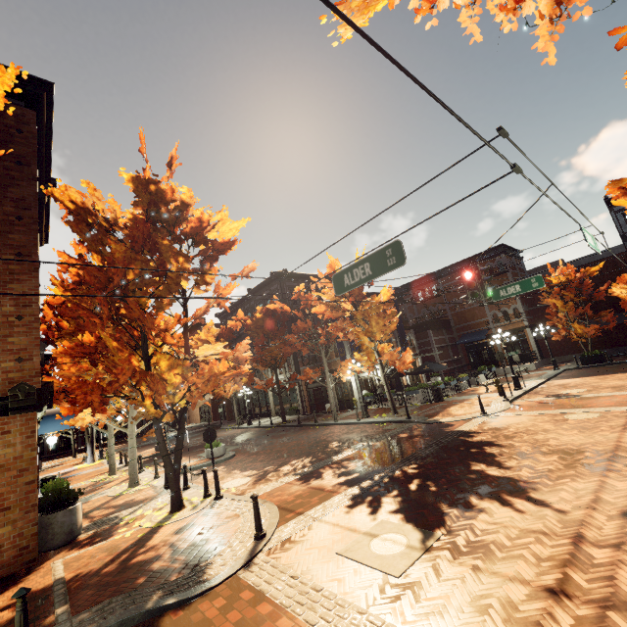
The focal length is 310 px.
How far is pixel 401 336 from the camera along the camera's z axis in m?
30.0

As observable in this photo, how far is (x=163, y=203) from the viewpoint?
10.1 meters

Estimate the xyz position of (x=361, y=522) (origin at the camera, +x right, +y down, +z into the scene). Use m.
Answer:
(0.98, 4.33, 6.49)

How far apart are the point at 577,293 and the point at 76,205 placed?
31.2 m

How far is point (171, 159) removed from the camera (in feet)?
33.1

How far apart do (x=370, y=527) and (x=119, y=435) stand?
2164 inches

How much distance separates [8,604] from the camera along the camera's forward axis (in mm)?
5844

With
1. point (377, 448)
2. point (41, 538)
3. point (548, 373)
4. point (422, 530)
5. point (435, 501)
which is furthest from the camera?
point (548, 373)

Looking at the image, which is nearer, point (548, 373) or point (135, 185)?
point (135, 185)

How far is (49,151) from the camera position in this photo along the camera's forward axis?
1273 cm

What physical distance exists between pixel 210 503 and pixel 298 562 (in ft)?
15.8

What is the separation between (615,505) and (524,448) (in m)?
3.77

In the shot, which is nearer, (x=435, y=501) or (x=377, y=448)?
(x=435, y=501)

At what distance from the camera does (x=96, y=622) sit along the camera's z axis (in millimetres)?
4730

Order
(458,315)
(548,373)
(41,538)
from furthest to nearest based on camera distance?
(458,315) > (548,373) > (41,538)

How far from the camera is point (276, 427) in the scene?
24.9 m

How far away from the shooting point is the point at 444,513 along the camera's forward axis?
616 centimetres

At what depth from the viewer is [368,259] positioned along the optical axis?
19.0 ft

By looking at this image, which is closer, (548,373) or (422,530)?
(422,530)

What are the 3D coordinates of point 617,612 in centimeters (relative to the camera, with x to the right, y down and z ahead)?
(325, 320, 335)

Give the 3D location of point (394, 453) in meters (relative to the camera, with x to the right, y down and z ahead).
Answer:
(2.85, 4.92, 11.05)

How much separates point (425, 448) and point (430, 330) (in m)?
23.6

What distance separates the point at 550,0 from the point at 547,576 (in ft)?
23.9
